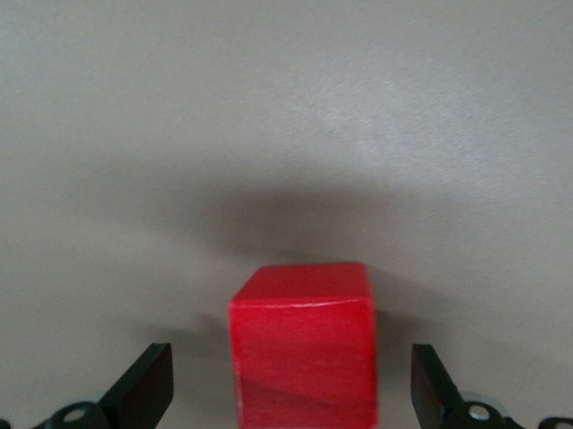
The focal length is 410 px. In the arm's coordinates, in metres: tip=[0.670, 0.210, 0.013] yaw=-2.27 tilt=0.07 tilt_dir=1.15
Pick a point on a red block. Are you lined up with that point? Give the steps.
Red block: at (303, 347)
Going straight down, the gripper lands at: (293, 353)
Offset right in the picture ≈ 0.008 m
Offset up in the picture ≈ 0.021 m
Picture right, in the arm's axes = (cos(yaw), sin(yaw)) = (cos(-2.27), sin(-2.27)) = (-0.644, -0.765)
Picture up, in the arm's axes = (-sin(yaw), cos(yaw)) = (0.765, -0.644)
Move = offset right × picture right + offset up × picture up = 0.008 × (-0.644, -0.765) + 0.021 × (0.765, -0.644) = (0.011, -0.020) m
New position = tip + move = (0.670, 0.210) + (0.011, -0.020) = (0.681, 0.190) m
Length of the move = √(0.011² + (-0.020)²) = 0.023 m
Lined up (within 0.02 m)? 0.023 ≥ 0.02, so no
